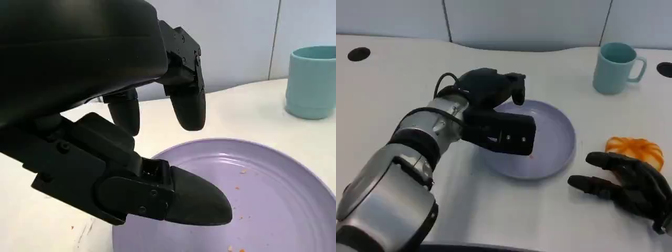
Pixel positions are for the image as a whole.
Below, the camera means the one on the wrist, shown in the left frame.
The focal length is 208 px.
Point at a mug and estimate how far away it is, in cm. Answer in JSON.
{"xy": [312, 81], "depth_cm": 28.5}
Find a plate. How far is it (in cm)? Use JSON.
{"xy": [272, 199], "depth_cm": 20.7}
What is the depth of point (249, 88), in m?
0.44
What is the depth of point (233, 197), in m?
0.22
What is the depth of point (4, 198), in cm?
26.7
